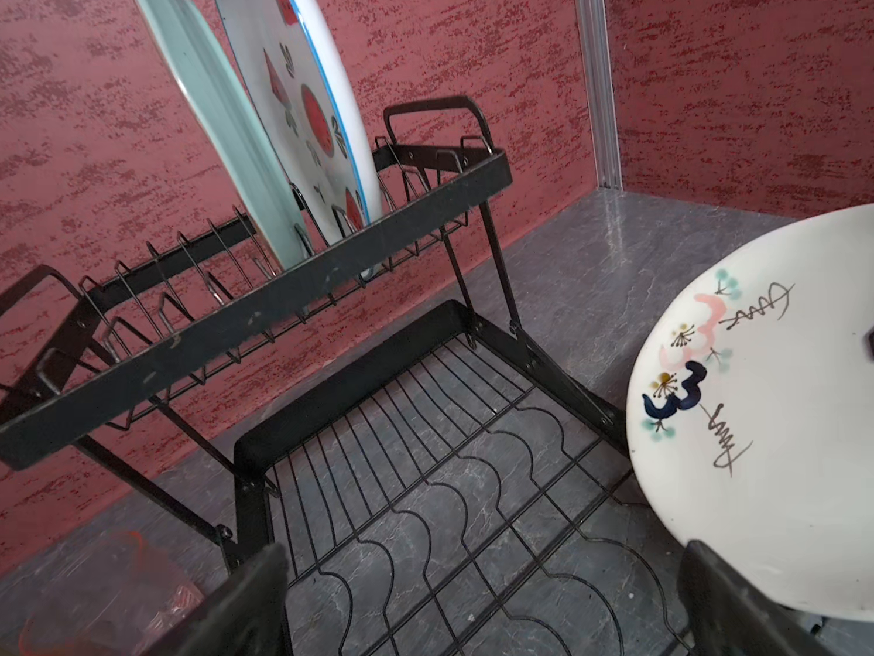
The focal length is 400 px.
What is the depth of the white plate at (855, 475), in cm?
19.0
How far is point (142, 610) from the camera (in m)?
0.30
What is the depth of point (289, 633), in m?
0.29
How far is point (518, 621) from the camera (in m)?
0.26
